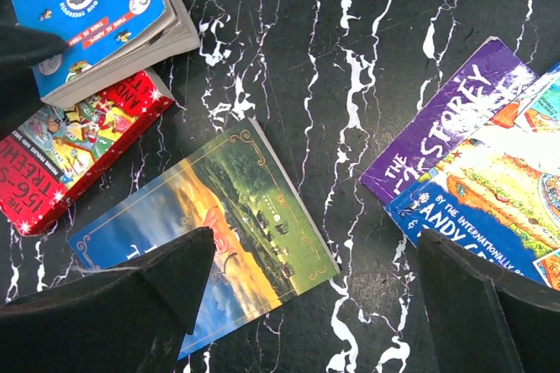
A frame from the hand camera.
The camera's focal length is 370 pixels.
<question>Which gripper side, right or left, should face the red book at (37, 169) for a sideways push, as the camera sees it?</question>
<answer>Left.</answer>
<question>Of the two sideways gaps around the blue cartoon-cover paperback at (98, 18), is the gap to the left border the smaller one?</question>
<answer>Yes.</answer>
